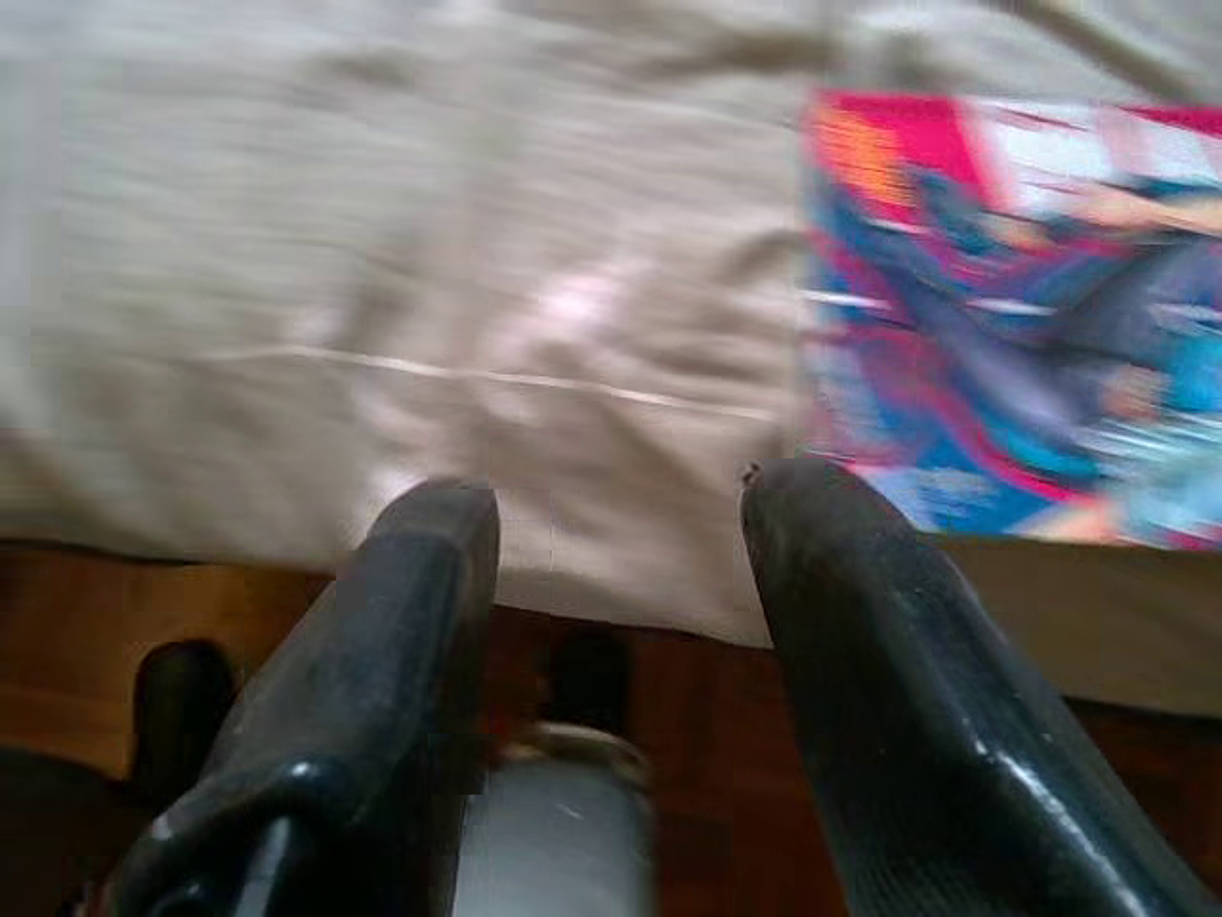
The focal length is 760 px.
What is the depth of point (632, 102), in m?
0.250
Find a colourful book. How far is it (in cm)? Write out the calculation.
Location: (1012, 316)
Edges: (1013, 102), (1013, 535)
Apparent span = 535 − 102 = 433 px
Real span ≈ 13.8 cm
Depth = focal length × real span / apparent span = 760 × 13.8 / 433 = 24.2 cm
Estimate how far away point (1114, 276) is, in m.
0.233
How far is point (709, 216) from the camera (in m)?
0.249
